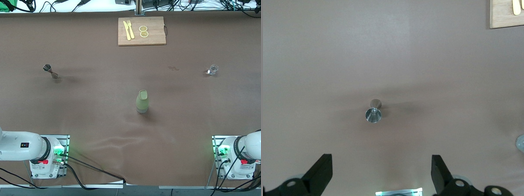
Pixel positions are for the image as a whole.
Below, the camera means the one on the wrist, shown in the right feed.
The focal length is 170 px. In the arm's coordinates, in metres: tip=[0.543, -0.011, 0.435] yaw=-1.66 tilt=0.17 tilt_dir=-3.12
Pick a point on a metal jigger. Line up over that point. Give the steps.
Metal jigger: pixel (373, 114)
Spot straight below the gripper: (387, 78)
Offset right in the image ~ -0.044 m
Offset up in the image ~ -0.088 m
Image right, in the arm's axes = (cos(yaw), sin(yaw)) = (cos(-1.66), sin(-1.66)) = (-0.089, -0.996)
Image up, in the arm's axes = (-sin(yaw), cos(yaw)) = (0.996, -0.089)
Move = offset right * image right + offset up * image up = -0.044 * (-0.089, -0.996) + (-0.088) * (0.996, -0.089) = (-0.084, 0.052) m
New position = tip + move = (0.543, -0.011) + (-0.084, 0.052) = (0.459, 0.041) m
Distance to move = sqrt((-0.084)**2 + 0.052**2) = 0.099 m
Already lined up (within 0.02 m)? 0.099 >= 0.02, so no
